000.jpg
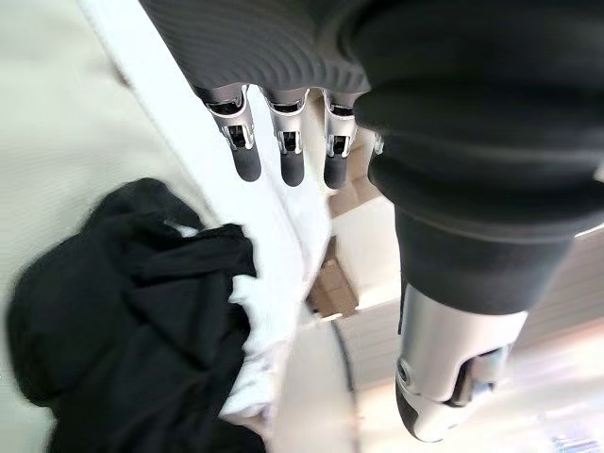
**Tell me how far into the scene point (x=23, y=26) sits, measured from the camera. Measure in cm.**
26.7 centimeters

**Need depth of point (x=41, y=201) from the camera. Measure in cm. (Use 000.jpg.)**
23.5 centimeters

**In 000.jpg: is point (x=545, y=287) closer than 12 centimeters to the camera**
yes

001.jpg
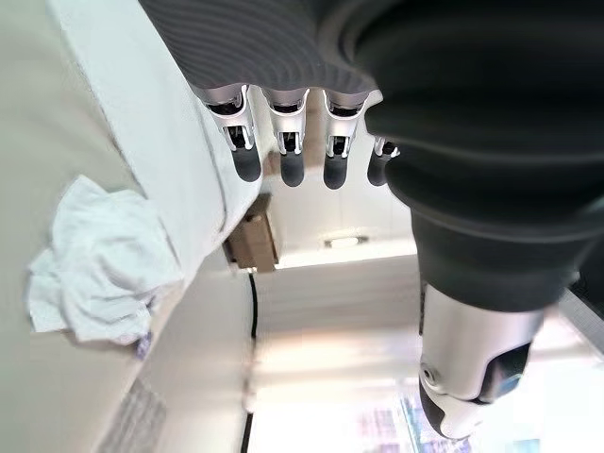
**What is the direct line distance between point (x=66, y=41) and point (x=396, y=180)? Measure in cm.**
52.3 centimeters

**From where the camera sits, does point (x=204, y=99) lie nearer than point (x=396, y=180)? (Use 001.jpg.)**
no

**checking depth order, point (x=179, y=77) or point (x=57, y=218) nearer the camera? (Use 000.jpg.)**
point (x=57, y=218)

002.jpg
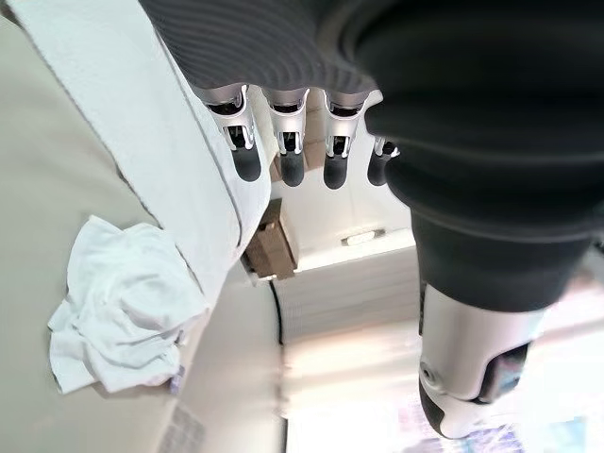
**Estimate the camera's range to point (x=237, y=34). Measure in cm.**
6.0 centimeters

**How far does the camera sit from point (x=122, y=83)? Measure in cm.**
47.7 centimeters

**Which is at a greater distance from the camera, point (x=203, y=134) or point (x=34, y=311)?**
point (x=203, y=134)

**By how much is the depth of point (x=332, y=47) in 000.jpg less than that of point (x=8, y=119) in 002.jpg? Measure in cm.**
23.3 centimeters

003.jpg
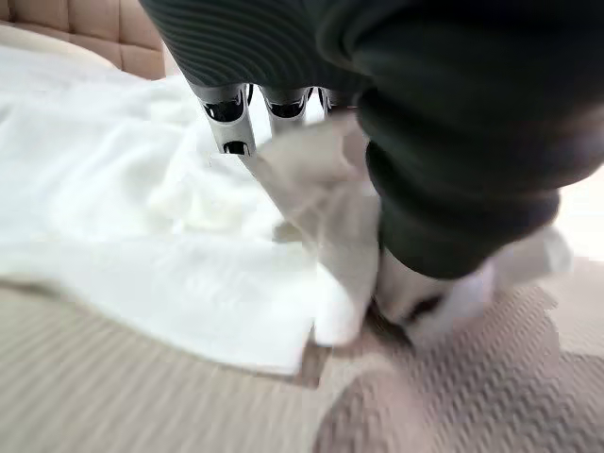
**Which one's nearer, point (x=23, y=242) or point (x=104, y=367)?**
point (x=104, y=367)

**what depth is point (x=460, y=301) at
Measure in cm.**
9.8 centimeters

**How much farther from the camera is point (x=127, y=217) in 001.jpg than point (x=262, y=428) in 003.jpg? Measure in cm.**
32.9 centimeters

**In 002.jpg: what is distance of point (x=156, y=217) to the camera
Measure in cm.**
48.8 centimeters

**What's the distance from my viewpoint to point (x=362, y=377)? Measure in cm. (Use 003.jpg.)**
7.9 centimeters

